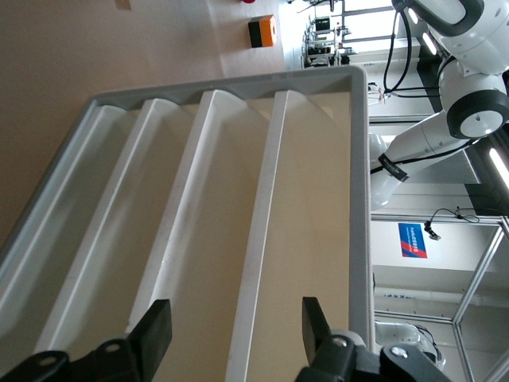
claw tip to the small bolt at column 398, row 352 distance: 85 mm.
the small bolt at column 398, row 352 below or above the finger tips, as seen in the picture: Below.
